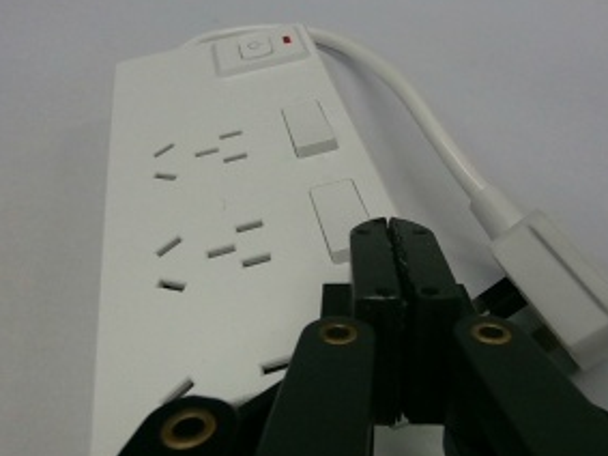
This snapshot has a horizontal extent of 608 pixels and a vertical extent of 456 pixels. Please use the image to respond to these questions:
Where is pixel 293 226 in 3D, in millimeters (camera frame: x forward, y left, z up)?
(133, 3, 0)

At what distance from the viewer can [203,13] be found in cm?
28.4

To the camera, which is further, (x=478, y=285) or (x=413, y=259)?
(x=478, y=285)

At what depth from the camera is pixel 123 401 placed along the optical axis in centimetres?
8.9

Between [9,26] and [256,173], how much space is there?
252 millimetres

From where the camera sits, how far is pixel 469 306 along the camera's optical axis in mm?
80

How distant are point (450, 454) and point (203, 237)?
8.8cm

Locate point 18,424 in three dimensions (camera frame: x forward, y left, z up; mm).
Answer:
(135, 78, -54)

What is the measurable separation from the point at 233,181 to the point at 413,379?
3.62 inches

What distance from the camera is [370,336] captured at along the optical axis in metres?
0.069

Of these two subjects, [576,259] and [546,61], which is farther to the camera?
[546,61]

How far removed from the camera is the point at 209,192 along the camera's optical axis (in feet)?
0.483

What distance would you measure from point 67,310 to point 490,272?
0.444 ft

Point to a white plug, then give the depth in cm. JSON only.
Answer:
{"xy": [566, 287], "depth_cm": 9.9}

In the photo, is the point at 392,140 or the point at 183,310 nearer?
the point at 183,310

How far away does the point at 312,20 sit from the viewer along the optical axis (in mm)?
261

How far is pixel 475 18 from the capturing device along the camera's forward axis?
241 mm

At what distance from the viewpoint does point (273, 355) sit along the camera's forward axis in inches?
4.30
